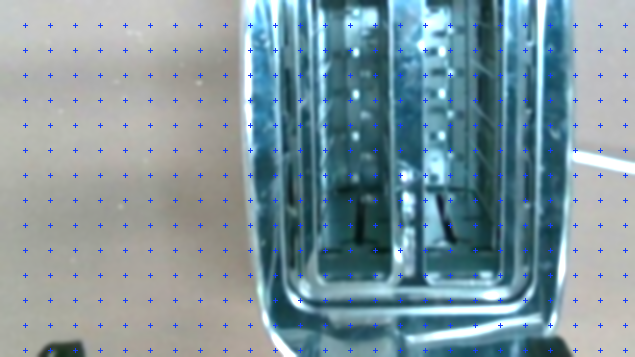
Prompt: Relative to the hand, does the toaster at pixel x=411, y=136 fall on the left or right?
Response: right

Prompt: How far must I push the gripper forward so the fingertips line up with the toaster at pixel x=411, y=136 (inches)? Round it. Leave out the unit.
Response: 7

